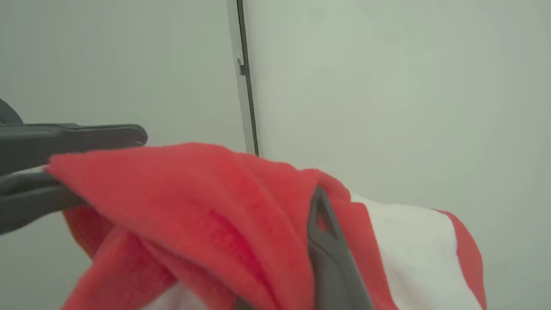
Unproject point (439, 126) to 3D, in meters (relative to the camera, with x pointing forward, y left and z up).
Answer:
(0.471, -0.273, 0.050)

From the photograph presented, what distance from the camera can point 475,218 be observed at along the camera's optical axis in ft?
1.505

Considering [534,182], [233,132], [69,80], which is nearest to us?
[534,182]

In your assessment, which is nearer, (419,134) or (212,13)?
(419,134)

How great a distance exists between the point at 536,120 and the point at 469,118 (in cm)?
8.9

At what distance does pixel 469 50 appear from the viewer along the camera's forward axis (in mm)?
407

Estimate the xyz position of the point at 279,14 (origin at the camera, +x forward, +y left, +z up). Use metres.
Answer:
(0.698, -0.011, 0.311)

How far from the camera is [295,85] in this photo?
0.732 metres

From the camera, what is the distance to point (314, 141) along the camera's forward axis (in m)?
0.733

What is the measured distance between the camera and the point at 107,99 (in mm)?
610

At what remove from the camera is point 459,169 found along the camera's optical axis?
46.1cm

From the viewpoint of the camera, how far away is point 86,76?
23.24 inches

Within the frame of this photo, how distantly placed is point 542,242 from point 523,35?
30.2 cm

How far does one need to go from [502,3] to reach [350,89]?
0.939 feet

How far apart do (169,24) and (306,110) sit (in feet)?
1.085

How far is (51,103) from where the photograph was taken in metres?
0.566

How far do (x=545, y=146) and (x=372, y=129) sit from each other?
0.952 feet

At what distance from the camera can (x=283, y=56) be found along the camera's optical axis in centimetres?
73.4

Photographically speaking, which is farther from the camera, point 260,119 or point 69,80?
point 260,119

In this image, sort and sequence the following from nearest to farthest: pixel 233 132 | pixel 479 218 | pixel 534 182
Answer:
pixel 534 182 < pixel 479 218 < pixel 233 132

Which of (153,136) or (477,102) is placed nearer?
(477,102)

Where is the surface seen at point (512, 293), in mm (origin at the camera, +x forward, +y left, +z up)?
(434, -408, -237)

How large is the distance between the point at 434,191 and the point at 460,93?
18.0cm
